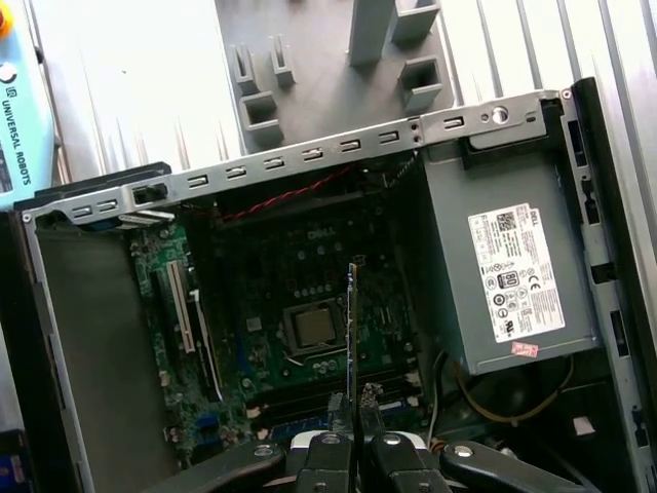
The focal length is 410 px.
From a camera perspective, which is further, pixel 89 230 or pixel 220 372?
pixel 220 372

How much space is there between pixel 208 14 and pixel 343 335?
34.0cm

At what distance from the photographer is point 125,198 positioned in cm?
22.9

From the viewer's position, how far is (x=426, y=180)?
244 millimetres

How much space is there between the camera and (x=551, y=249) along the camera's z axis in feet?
0.789

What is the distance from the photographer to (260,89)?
392mm

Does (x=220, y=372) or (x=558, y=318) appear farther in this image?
(x=220, y=372)

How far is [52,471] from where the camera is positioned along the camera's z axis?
0.232 metres

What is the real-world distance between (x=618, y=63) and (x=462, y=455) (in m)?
0.445

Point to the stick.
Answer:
(351,328)

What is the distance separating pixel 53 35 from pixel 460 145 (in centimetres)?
41.5

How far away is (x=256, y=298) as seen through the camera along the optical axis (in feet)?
1.261

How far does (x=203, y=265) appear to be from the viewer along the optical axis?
1.094ft

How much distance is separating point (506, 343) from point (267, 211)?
0.162 m

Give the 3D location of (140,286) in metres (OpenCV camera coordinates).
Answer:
(-0.177, 0.032, 0.384)

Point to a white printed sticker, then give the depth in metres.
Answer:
(513, 277), 0.241 metres

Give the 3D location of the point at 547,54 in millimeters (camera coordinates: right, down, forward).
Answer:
(215, -192, 393)

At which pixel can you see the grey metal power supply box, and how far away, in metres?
(484, 186), 0.241 metres

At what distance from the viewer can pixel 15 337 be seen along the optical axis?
0.752 ft

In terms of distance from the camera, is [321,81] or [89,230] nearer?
[89,230]
